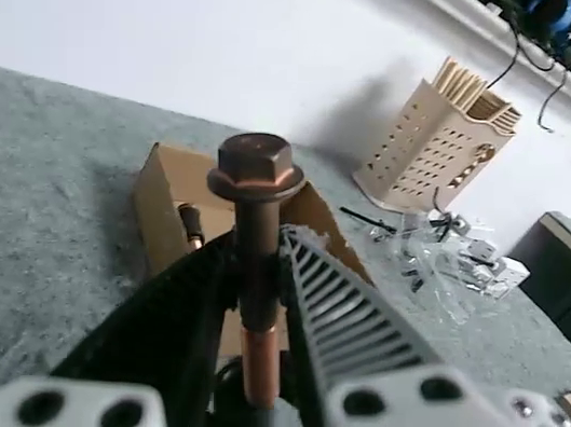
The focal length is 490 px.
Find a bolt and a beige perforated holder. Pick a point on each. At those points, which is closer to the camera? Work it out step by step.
Bolt: pixel (256, 265), depth ≈ 11.3 cm
Beige perforated holder: pixel (434, 149), depth ≈ 54.9 cm
Comparison: 11.3 < 54.9
Closer to the camera: bolt
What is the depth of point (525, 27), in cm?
63.7
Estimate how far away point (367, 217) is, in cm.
54.1
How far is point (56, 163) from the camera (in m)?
0.343
